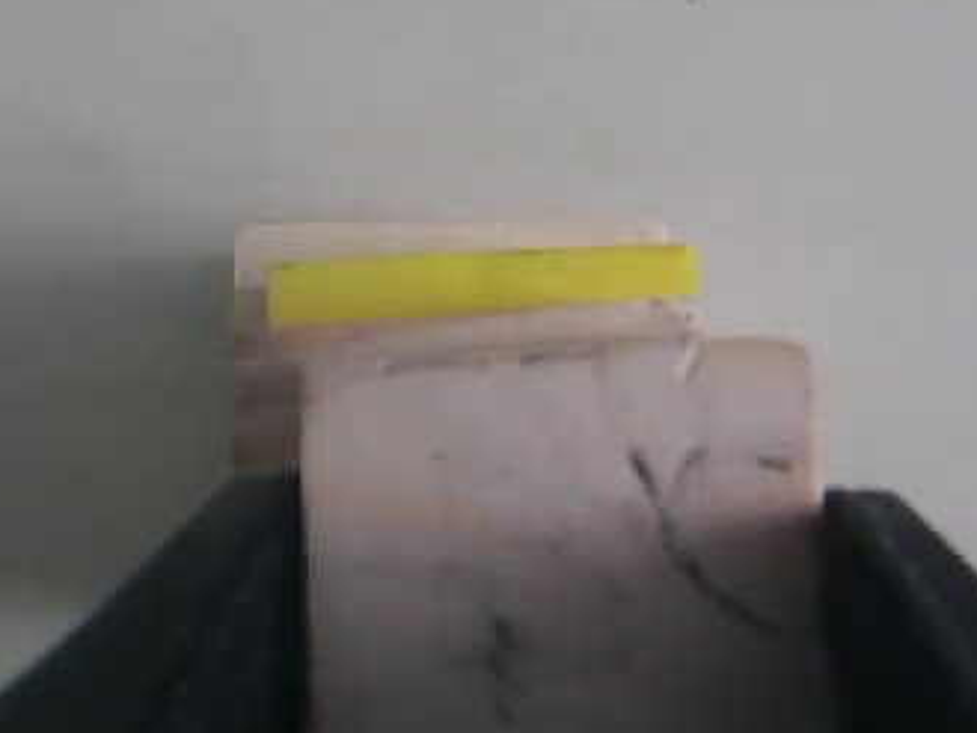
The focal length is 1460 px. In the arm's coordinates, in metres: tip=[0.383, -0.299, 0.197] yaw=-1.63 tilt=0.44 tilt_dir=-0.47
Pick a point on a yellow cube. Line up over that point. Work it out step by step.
Yellow cube: at (479, 289)
Spot straight below the gripper: (582, 592)
Offset right in the picture ~ 0.002 m
Offset up in the picture ~ 0.023 m
Picture right, in the arm's axes = (cos(yaw), sin(yaw)) = (cos(-1.63), sin(-1.63)) = (-0.059, -0.998)
Picture up, in the arm's axes = (-sin(yaw), cos(yaw)) = (0.998, -0.059)
Move = offset right * picture right + offset up * picture up = 0.002 * (-0.059, -0.998) + 0.023 * (0.998, -0.059) = (0.023, -0.003) m
New position = tip + move = (0.383, -0.299) + (0.023, -0.003) = (0.406, -0.302) m
Distance to move = sqrt(0.023**2 + (-0.003)**2) = 0.023 m
Already lined up (within 0.02 m)? 0.023 >= 0.02, so no
